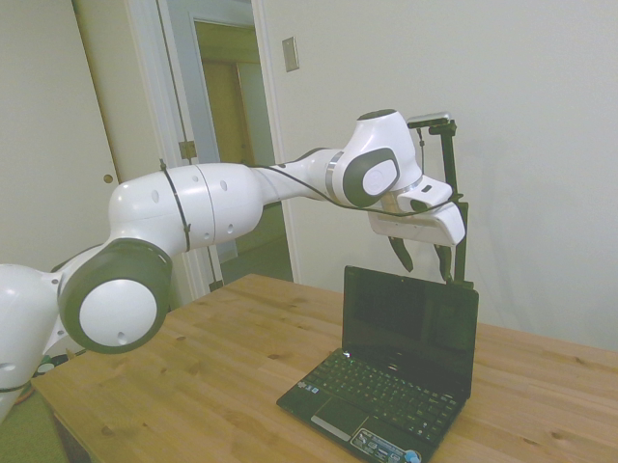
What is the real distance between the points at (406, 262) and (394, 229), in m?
0.09
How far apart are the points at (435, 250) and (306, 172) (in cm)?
28.3
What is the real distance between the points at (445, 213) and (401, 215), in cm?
8.4
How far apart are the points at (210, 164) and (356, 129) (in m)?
0.26
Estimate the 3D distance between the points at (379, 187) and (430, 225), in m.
0.14
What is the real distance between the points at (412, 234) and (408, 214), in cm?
5.2
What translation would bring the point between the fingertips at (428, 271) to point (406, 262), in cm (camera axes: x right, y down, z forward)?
-4.1, -1.6, 1.9
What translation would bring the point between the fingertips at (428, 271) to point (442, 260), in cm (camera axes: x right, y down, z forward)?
0.6, -2.7, -6.7
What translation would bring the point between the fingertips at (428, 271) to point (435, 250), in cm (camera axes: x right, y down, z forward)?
-0.7, -4.7, -7.0
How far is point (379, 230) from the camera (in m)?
0.80
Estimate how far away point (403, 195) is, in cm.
66.3
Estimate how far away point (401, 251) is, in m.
0.80
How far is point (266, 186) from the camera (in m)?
0.62
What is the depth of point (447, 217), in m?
0.64
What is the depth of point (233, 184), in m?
0.48
